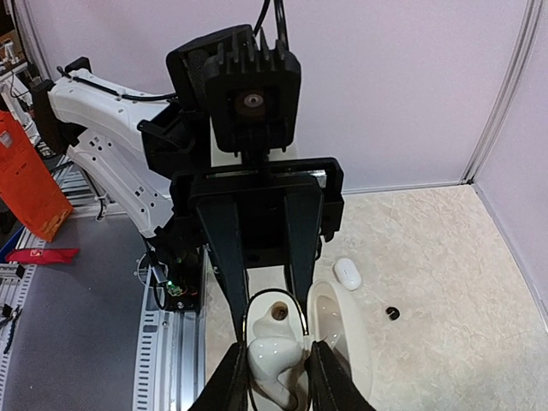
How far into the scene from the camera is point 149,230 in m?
0.422

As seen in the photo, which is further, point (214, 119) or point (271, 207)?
point (271, 207)

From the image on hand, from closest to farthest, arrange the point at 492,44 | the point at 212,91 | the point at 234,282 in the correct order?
the point at 212,91 < the point at 234,282 < the point at 492,44

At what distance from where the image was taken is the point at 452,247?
0.568 metres

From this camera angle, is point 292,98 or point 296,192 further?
point 296,192

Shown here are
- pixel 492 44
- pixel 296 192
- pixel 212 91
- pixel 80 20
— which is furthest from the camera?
pixel 492 44

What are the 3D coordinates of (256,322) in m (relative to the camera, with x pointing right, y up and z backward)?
(-0.007, -0.044, -0.102)

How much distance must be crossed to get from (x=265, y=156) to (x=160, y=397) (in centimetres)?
45.0

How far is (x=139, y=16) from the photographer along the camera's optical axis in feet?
1.274

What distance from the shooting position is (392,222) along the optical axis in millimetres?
622

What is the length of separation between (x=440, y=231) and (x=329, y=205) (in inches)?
21.80

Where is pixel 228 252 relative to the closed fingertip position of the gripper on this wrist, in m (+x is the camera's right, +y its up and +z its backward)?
(-0.023, 0.031, -0.039)

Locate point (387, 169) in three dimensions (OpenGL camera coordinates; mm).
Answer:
(287, 90, -708)

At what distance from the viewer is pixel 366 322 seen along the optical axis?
474mm

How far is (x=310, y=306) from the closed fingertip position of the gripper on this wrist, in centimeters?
2.2

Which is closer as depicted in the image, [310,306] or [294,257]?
[310,306]

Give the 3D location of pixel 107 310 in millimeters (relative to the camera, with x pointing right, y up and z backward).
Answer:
(-333, -211, -489)

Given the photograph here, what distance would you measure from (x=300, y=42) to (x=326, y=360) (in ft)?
1.658

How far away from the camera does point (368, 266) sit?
551 mm

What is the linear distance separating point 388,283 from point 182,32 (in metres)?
0.592

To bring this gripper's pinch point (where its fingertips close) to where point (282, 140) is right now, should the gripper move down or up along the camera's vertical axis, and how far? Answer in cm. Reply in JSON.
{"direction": "up", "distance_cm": 8.1}

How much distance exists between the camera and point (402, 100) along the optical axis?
1.838 feet

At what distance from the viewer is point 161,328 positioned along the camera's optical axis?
1.546ft

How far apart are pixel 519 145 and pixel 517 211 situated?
16.2 cm

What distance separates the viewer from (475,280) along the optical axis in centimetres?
50.8

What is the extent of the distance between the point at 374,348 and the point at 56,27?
809 millimetres

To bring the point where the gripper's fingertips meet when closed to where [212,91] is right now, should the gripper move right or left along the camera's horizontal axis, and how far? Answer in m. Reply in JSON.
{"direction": "left", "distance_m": 0.024}
